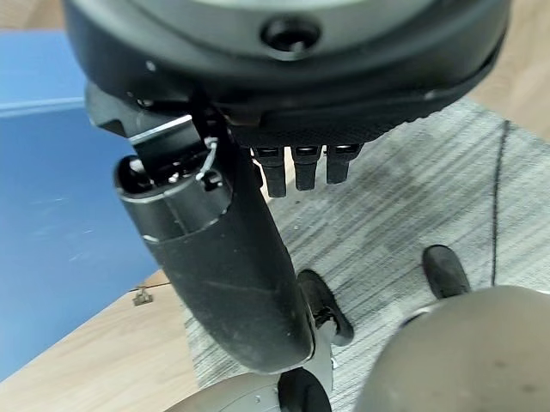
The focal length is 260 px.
Input: The spot at pixel (x=179, y=270) vs the spot at pixel (x=535, y=97), which is nearer the lens?
Output: the spot at pixel (x=179, y=270)
Input: Of the two, the spot at pixel (x=212, y=310) and the spot at pixel (x=76, y=112), which is closest to the camera?
Output: the spot at pixel (x=212, y=310)
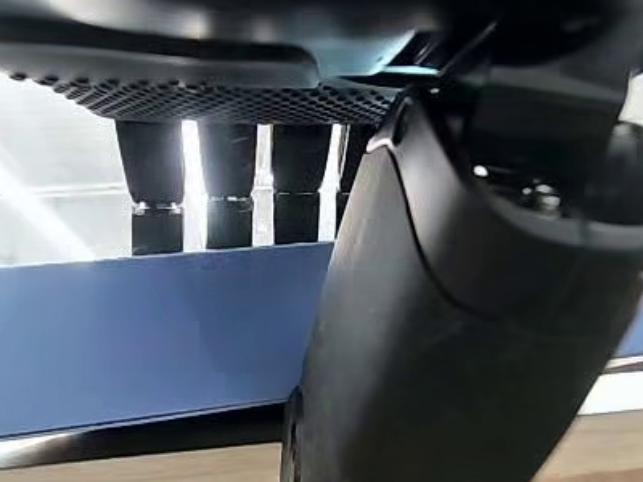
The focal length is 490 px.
Input: The spot at pixel (x=52, y=338) vs the spot at pixel (x=378, y=245), which is nearer the lens?
Output: the spot at pixel (x=378, y=245)
Input: Of the two, the spot at pixel (x=92, y=277) and the spot at pixel (x=63, y=90), which is closest to the camera?
Output: the spot at pixel (x=63, y=90)
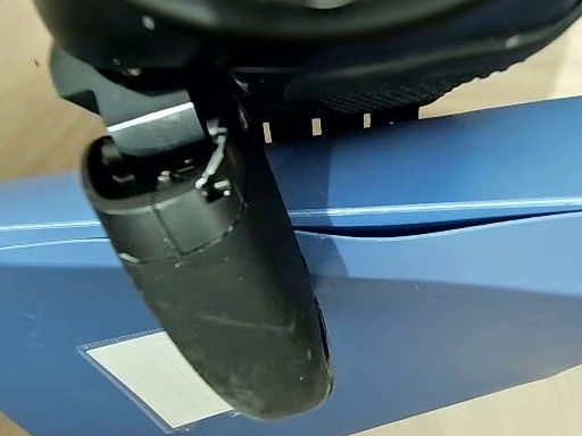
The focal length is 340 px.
Input: The spot at pixel (x=130, y=336) vs the spot at pixel (x=291, y=311), which is nearer the lens?
Output: the spot at pixel (x=291, y=311)
Input: Of the two, the spot at pixel (x=423, y=165) and the spot at pixel (x=426, y=87), which is closest to the camera?
Output: the spot at pixel (x=426, y=87)
